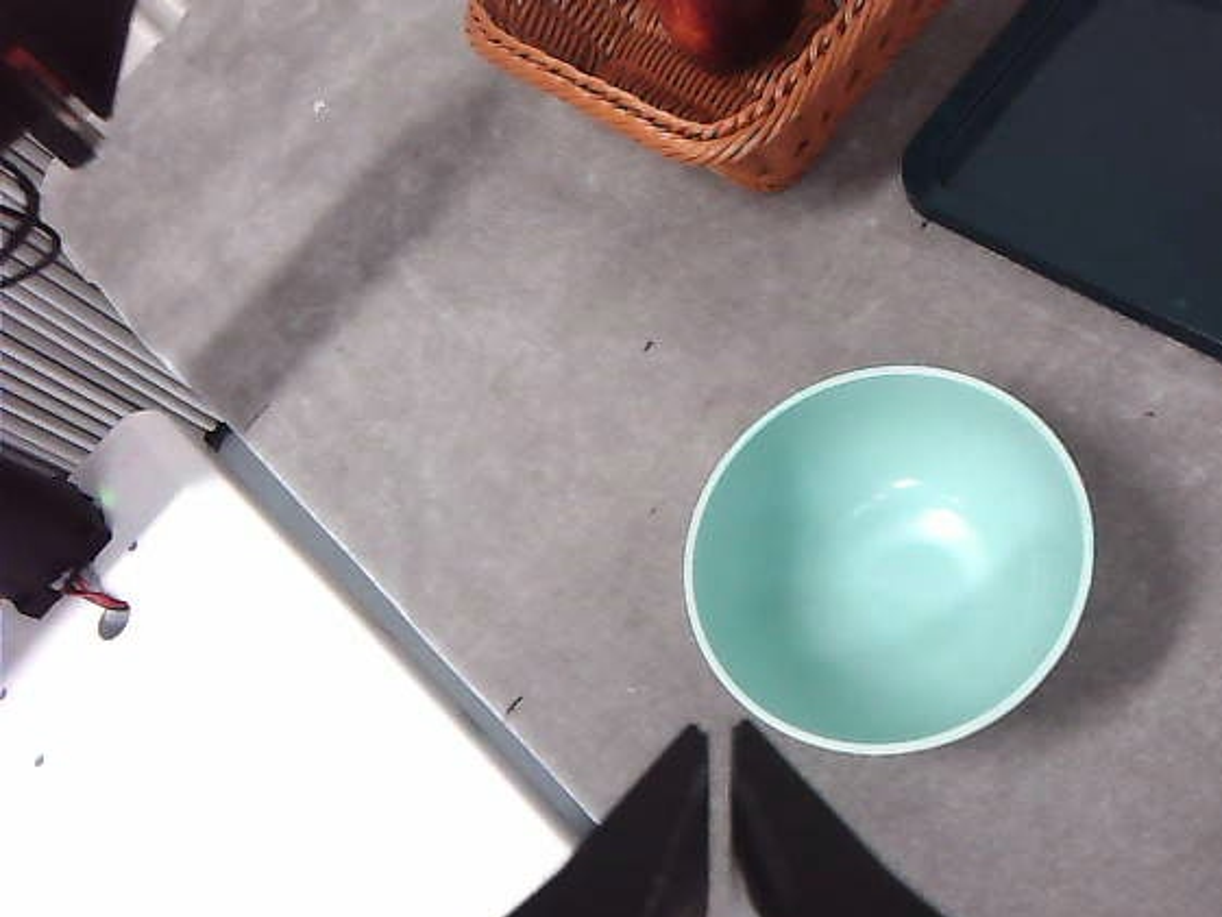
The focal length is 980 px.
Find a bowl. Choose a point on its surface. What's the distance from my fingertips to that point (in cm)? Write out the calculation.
Where the fingertips would meet: at (722, 755), depth ≈ 12.3 cm
Bowl: at (887, 565), depth ≈ 34.1 cm
Ahead = object depth − fingertip depth = 34.1 − 12.3 = 21.8 cm
Right of the fingertips ≈ 5.9 cm
Down from the fingertips ≈ -1.4 cm
Total distance = √(ahead² + right² + down²) = √(21.8² + 5.9² + (-1.4)²) = 22.6 cm
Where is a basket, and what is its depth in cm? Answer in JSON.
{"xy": [756, 125], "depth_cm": 36.0}
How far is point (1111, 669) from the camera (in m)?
0.305
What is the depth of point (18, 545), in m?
0.461
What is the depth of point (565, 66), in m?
0.407
